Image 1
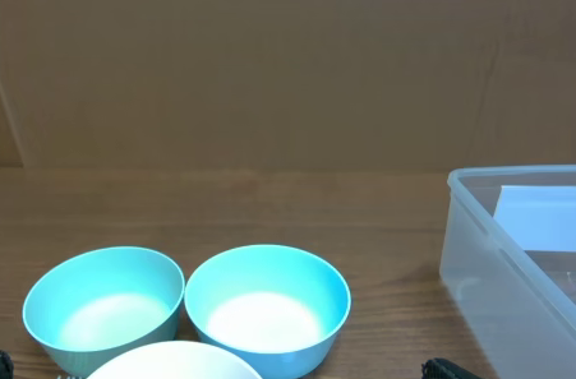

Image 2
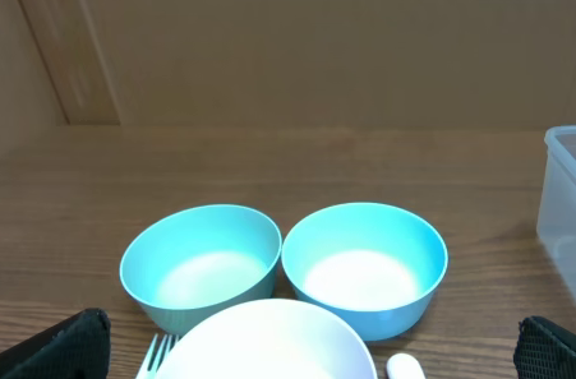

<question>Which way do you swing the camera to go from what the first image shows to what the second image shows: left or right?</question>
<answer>left</answer>
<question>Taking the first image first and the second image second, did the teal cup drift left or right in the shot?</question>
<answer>right</answer>
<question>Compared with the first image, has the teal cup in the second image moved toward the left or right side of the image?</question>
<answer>right</answer>
